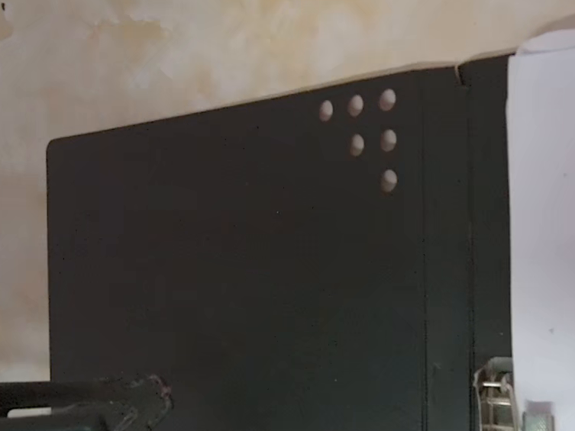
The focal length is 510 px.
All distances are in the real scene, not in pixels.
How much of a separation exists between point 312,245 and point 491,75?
97mm

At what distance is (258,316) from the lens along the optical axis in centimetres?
24.2

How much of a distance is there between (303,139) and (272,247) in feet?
0.152

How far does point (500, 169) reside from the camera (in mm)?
180

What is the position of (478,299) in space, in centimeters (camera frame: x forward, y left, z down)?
(17.9, -7.0, 2.9)

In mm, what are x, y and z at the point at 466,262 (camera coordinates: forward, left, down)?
(184, -66, 16)

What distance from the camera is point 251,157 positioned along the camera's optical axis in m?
0.255

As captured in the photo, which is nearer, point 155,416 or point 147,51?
point 155,416

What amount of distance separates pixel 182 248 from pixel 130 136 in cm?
6.7

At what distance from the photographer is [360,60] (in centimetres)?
22.7

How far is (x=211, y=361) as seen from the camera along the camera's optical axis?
257mm

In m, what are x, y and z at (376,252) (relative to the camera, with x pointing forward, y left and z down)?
(0.207, -0.036, 0.014)

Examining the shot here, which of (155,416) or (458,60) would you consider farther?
(155,416)

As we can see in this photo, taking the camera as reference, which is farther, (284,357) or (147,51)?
(147,51)

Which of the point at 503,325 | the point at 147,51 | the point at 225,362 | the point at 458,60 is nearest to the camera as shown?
the point at 503,325

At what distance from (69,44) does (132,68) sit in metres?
0.053

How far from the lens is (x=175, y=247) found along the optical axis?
279 mm

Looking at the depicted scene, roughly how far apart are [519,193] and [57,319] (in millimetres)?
267

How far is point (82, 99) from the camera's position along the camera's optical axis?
338mm

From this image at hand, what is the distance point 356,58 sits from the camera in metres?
0.229

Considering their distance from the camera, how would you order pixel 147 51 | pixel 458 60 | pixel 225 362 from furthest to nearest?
1. pixel 147 51
2. pixel 225 362
3. pixel 458 60

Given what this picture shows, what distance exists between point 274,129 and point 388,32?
64 mm

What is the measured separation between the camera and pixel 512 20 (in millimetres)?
188
